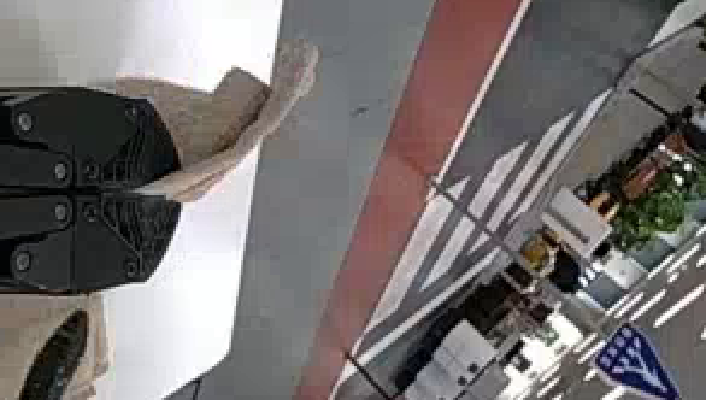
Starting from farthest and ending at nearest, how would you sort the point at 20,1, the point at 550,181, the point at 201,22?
the point at 550,181 → the point at 201,22 → the point at 20,1

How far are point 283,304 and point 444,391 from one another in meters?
6.568

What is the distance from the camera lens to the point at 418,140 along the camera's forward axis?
3264mm

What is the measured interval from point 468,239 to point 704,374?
9.133 feet

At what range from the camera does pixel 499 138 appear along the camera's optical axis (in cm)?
436.5

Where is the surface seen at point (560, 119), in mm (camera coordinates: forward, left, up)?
(5309, -2127, 830)

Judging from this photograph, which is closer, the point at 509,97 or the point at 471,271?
the point at 509,97

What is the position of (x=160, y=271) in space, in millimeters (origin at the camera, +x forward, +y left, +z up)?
(702, 258, -95)

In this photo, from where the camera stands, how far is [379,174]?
10.608ft

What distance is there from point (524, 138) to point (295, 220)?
9.395 ft

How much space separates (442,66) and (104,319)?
2.427 m

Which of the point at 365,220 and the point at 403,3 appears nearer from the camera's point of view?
the point at 403,3

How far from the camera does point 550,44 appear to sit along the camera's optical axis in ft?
12.176

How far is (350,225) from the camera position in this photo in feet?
11.366

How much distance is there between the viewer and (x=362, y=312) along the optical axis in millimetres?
5185

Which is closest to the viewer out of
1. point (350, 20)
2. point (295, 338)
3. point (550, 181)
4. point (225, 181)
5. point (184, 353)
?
point (225, 181)

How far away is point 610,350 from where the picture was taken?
10.146 feet

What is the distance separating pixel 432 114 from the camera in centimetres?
315.0

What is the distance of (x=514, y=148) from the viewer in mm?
4846

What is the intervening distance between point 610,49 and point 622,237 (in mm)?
6058

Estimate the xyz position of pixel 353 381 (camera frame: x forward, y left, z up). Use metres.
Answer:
(7.171, -0.004, -2.486)

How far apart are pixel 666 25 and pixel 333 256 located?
4.904 metres

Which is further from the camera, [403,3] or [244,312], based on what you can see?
[244,312]
